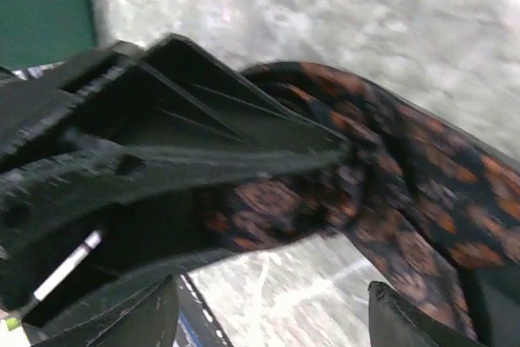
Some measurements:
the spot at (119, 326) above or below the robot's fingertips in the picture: Below.
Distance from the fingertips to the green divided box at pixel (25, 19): 33.5 cm.
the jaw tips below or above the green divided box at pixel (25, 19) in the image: Below.
